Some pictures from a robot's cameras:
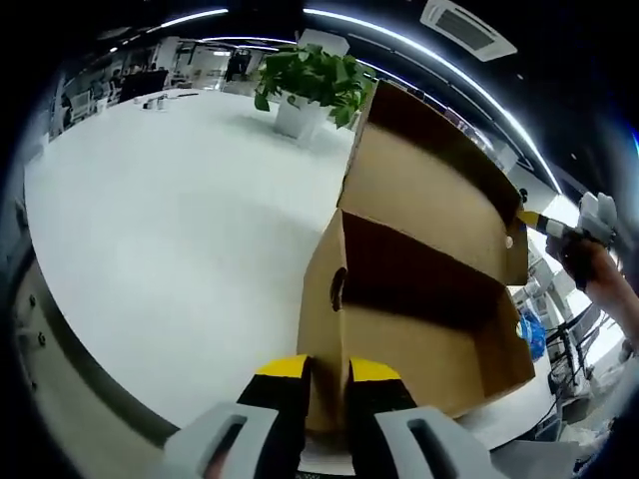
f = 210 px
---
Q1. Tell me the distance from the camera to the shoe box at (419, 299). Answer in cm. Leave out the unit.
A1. 24.2

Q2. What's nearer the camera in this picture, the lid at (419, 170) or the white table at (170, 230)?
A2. white table

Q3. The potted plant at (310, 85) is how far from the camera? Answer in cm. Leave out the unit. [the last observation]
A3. 36.3

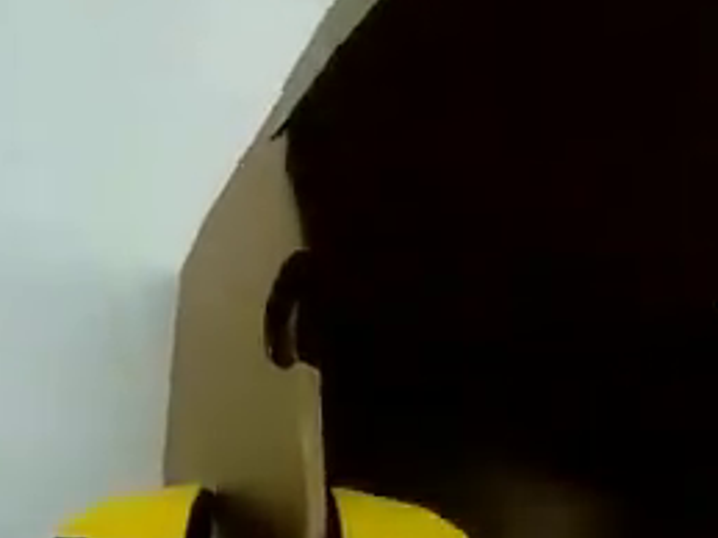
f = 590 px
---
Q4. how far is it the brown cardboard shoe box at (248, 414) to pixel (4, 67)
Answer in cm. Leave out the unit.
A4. 21.7

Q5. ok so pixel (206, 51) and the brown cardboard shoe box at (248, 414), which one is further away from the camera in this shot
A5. pixel (206, 51)

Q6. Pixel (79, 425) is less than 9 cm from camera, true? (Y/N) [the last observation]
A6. N

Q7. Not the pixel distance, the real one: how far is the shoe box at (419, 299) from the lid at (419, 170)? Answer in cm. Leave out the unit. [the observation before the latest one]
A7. 15.9

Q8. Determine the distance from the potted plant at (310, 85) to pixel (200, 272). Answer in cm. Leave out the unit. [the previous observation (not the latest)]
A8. 46.7

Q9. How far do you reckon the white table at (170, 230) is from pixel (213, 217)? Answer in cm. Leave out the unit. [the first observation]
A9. 5.7

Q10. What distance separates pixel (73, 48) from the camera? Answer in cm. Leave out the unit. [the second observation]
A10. 26.3

